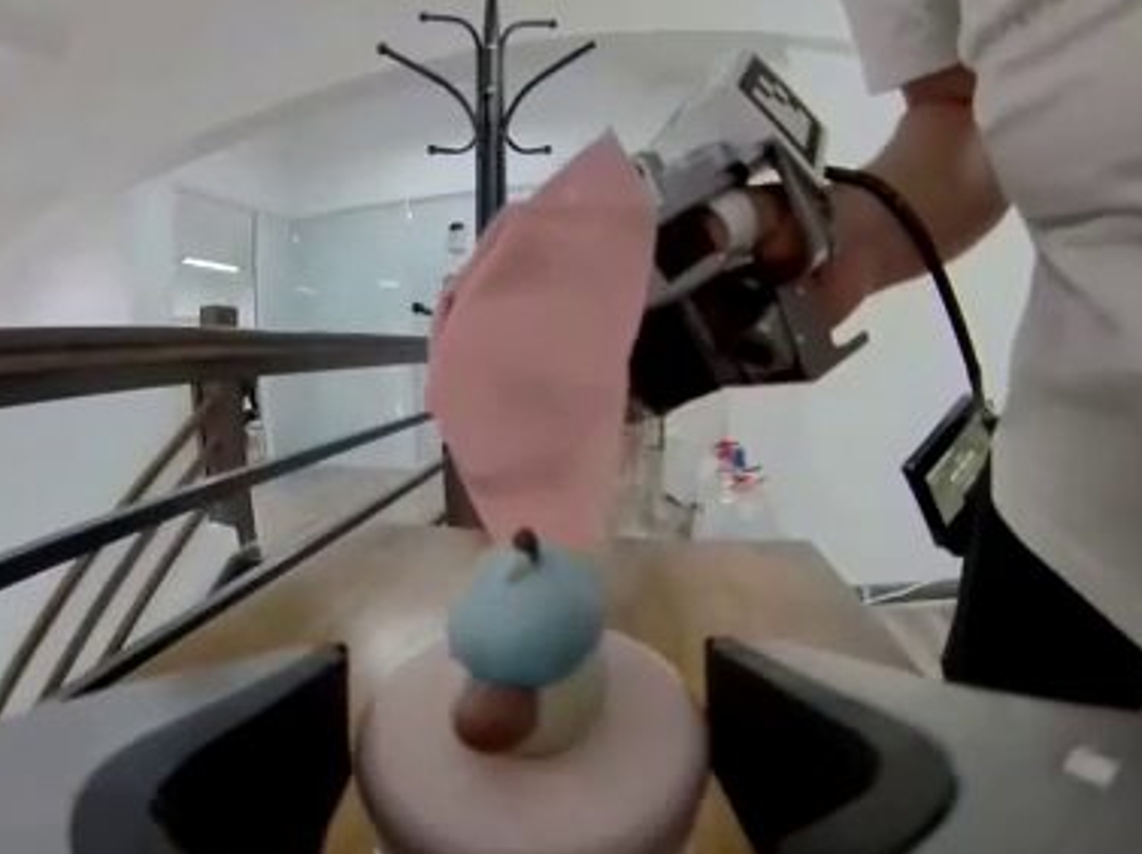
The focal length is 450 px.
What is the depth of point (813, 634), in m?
0.34
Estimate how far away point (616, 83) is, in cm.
299.0
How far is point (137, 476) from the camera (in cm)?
169.0
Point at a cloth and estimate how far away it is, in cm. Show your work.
Position in the image: (537, 325)
Opposite edges: (439, 317), (627, 349)
Size in the image = sqrt((627 - 439)**2 + (349 - 317)**2) = 191 px
Physical size ~ 5.5 cm
Depth = focal length * physical size / size in the image = 450 * 5.5 / 191 = 13.0 cm
